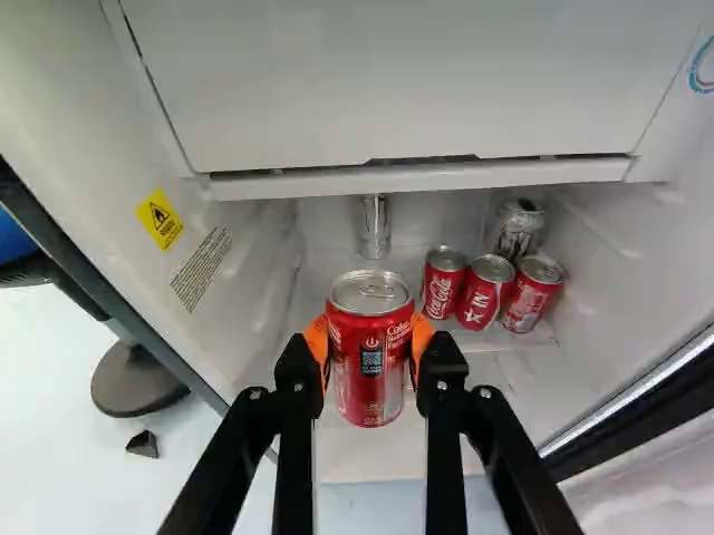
As the crow flies, the glossy red metal can at (370, 361) to the patterned silvery can at (521, 229) is 29.4 cm.
The photo places the patterned silvery can at (521, 229) at a depth of 34.5 cm.
Of the spot at pixel (500, 274) and the glossy red metal can at (370, 361), nearest the camera position is the glossy red metal can at (370, 361).
The distance between the lens and the spot at pixel (364, 247) is 52.0 cm.
